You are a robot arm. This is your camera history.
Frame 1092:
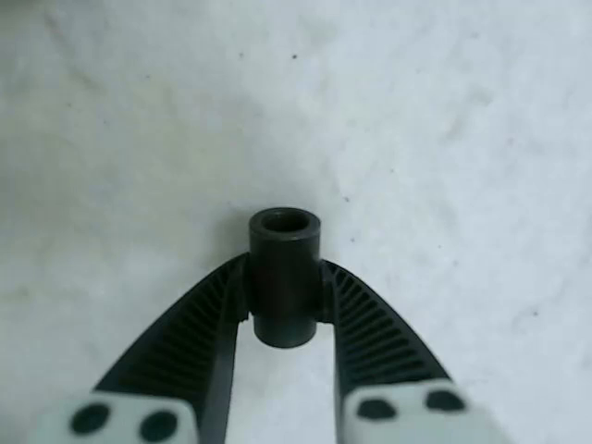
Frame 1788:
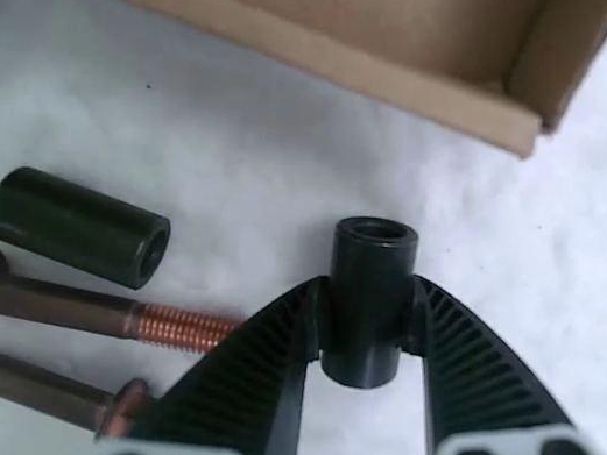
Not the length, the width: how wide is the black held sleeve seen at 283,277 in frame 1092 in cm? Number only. 1.9
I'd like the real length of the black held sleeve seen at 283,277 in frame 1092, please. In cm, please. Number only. 4.0
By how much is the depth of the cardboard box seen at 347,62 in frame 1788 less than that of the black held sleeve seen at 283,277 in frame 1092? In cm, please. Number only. 4.0
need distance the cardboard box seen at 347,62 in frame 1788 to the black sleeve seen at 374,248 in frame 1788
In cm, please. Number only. 4.7
